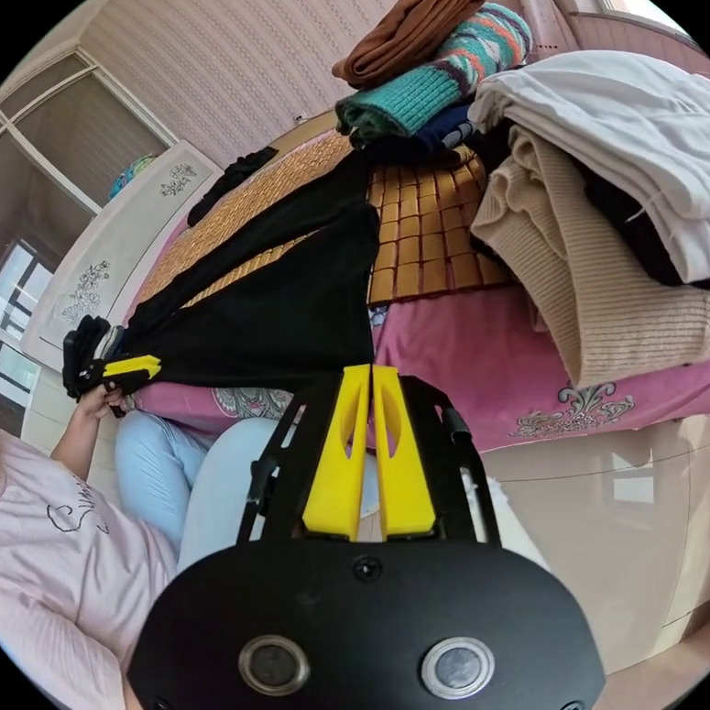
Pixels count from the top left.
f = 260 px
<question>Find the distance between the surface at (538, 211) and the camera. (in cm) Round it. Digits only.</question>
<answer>10</answer>
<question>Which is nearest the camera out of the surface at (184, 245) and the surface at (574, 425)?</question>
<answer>surface at (574, 425)</answer>
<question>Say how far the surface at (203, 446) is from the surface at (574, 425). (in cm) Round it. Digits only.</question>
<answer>75</answer>
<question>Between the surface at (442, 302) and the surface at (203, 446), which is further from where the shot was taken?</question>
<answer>surface at (203, 446)</answer>
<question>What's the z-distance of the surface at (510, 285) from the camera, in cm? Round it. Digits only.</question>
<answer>17</answer>
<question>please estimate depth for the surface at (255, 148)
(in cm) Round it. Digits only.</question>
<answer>147</answer>
